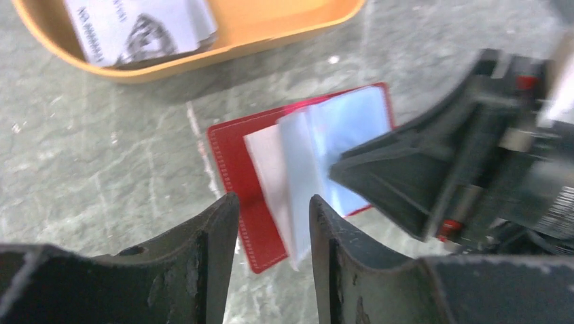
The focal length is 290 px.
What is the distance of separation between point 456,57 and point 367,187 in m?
0.180

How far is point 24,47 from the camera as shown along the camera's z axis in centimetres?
15.8

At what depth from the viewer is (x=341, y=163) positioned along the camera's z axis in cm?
21.0

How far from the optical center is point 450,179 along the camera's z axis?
0.150 meters

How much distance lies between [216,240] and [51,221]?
0.460 ft

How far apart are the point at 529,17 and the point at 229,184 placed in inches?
14.50

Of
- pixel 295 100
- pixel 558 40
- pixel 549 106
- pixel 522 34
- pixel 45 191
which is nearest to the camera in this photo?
pixel 549 106

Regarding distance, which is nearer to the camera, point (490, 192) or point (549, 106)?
point (549, 106)

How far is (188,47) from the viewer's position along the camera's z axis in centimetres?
15.8

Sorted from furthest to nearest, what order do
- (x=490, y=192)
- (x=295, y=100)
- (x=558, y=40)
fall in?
(x=558, y=40)
(x=295, y=100)
(x=490, y=192)

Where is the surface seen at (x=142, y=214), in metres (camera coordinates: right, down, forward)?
(-0.094, 0.035, 0.191)

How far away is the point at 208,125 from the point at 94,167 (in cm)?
7.4

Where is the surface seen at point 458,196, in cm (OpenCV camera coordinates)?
(9.1, 1.9, 15.5)

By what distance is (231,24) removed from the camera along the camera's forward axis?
0.636 feet

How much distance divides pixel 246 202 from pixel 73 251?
0.112 m

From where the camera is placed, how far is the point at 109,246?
18.5 cm

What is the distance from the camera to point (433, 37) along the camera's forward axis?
269 millimetres

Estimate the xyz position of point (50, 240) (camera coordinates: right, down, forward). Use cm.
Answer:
(-14.1, 4.7, 17.2)

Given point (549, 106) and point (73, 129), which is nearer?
point (549, 106)

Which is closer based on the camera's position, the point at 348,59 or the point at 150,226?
the point at 150,226

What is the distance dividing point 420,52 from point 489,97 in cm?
16.6

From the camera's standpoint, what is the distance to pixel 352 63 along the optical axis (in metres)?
0.239

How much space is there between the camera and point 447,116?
0.143 metres
